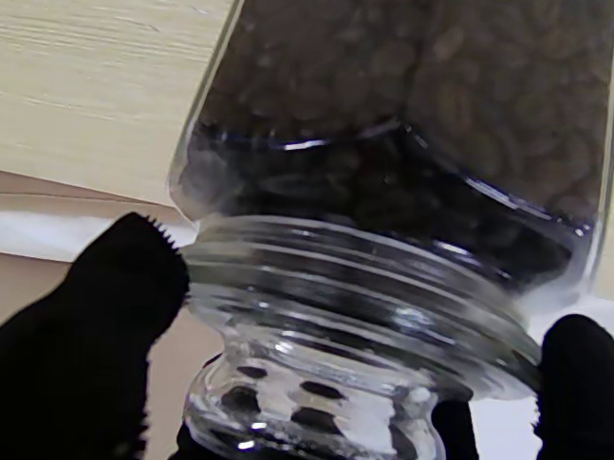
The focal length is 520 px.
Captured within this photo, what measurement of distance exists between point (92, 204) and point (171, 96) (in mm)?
250

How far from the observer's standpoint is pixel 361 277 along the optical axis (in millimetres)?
90

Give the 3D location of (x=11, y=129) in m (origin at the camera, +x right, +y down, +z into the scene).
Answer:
(-0.274, -0.093, 0.488)

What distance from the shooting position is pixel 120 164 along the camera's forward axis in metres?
0.491

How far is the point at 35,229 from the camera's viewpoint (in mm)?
557

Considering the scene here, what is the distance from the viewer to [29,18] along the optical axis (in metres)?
0.324

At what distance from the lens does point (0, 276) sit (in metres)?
0.541

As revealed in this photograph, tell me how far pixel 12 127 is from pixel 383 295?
49.6 cm

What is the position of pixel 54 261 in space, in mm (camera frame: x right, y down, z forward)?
(-263, 33, 540)

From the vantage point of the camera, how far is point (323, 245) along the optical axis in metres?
0.092

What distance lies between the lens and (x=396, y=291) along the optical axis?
0.089 m

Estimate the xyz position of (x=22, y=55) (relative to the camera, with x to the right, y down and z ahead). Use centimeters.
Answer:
(-19.8, -12.1, 36.8)

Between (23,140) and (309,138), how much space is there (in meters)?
0.505

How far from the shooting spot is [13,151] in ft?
1.768

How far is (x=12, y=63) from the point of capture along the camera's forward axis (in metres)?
0.379
